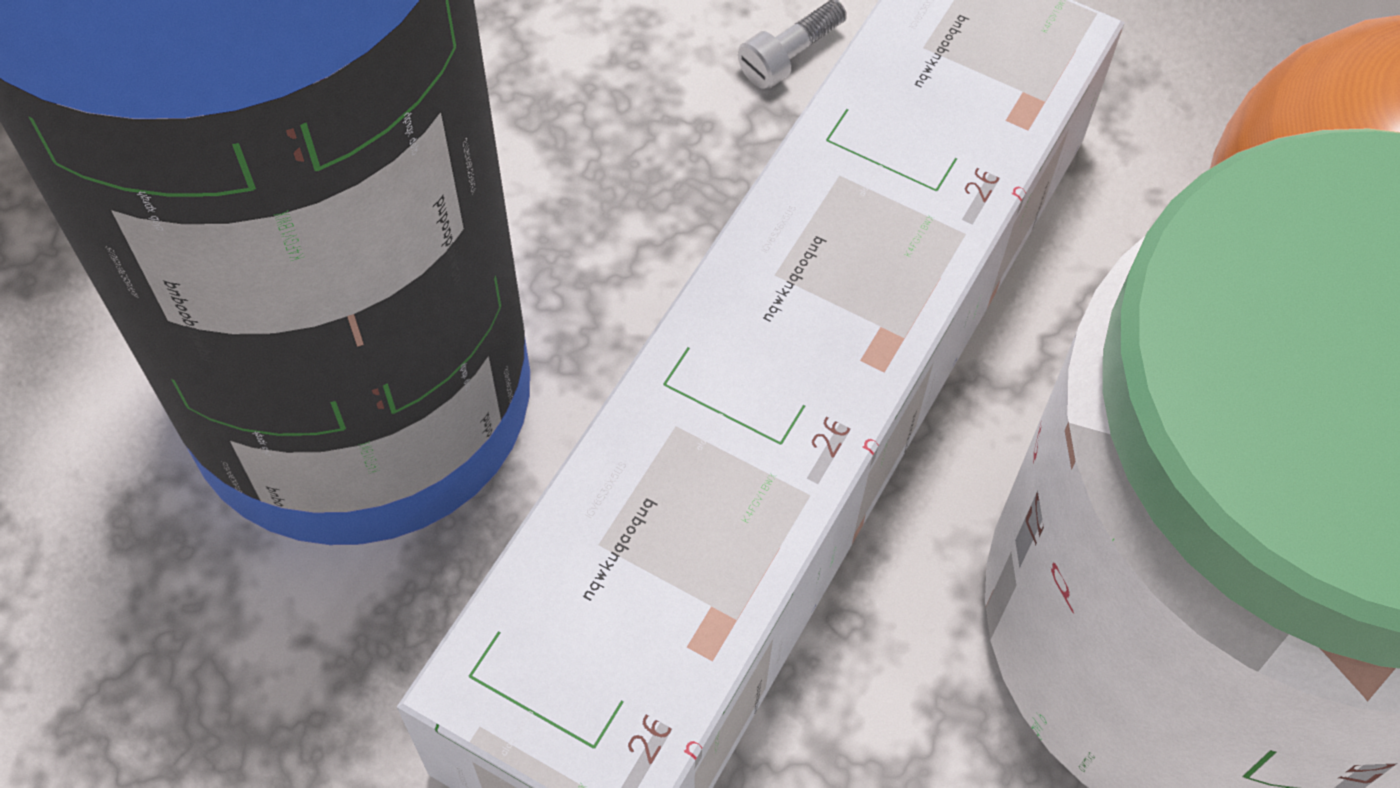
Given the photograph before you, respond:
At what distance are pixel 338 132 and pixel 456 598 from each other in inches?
4.68

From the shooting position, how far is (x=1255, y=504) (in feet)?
0.690

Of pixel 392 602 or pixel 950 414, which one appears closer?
pixel 392 602

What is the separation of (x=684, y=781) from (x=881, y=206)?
0.364ft

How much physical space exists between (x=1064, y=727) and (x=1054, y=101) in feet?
0.385

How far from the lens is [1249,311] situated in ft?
0.735

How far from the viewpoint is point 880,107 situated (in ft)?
1.030

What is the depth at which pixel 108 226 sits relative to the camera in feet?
0.736

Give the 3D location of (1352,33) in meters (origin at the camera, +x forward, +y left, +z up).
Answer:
(0.301, -0.118, 0.065)

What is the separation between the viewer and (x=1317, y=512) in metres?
0.210

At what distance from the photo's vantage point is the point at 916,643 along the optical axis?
30.4cm

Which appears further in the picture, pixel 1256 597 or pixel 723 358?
pixel 723 358

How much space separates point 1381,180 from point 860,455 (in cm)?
9.1

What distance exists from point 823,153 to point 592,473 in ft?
0.254

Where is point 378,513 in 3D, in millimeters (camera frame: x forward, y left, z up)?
(302, 58, -22)

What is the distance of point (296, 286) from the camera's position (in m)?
0.235

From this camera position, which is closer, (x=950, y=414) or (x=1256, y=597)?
(x=1256, y=597)

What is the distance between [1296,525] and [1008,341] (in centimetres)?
13.0

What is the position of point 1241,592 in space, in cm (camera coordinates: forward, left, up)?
(21.5, -7.0, -2.6)

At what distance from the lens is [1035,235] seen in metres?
0.348

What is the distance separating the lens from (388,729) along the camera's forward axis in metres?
0.295

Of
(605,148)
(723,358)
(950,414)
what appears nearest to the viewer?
(723,358)

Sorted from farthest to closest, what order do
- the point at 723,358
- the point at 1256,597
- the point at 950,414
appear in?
the point at 950,414, the point at 723,358, the point at 1256,597
